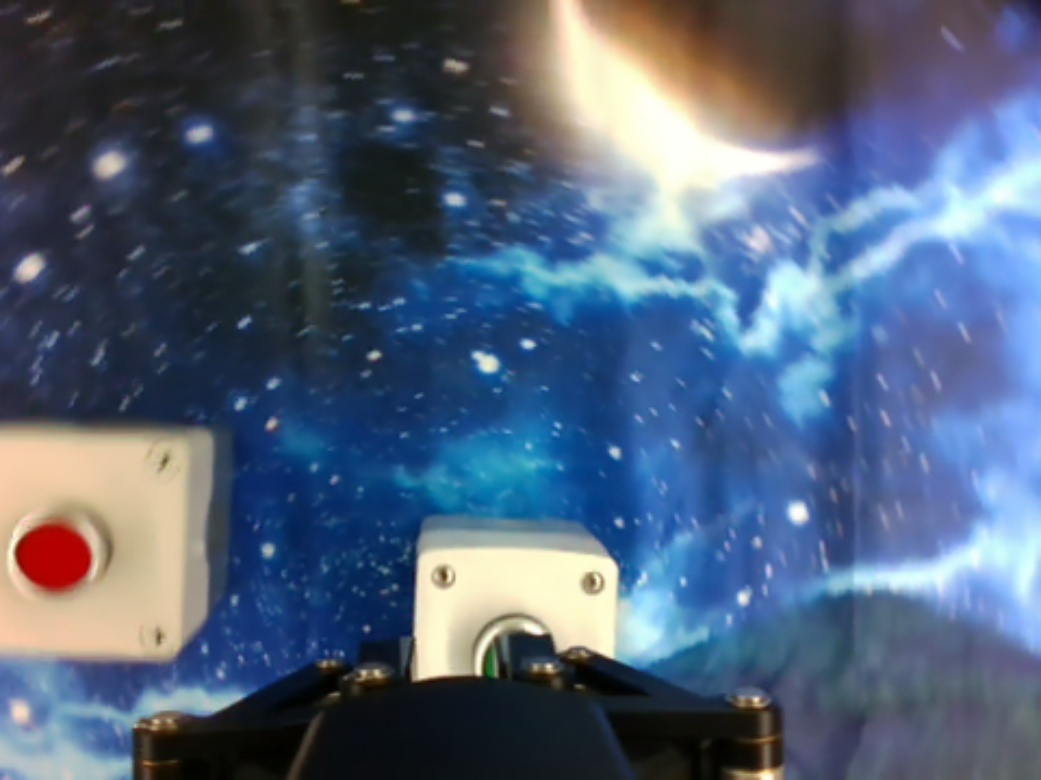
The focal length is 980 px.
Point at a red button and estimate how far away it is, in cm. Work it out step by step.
Location: (53, 553)
Endpoints: (22, 573), (88, 541)
Span in pixels = sqrt((88 - 22)^2 + (573 - 541)^2) = 73 px
Actual span ≈ 2.3 cm
Distance from the camera = focal length * actual span / span in pixels = 980 * 2.3 / 73 = 30.9 cm
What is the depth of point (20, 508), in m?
0.322
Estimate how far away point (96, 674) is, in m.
0.408
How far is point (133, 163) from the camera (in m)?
0.396
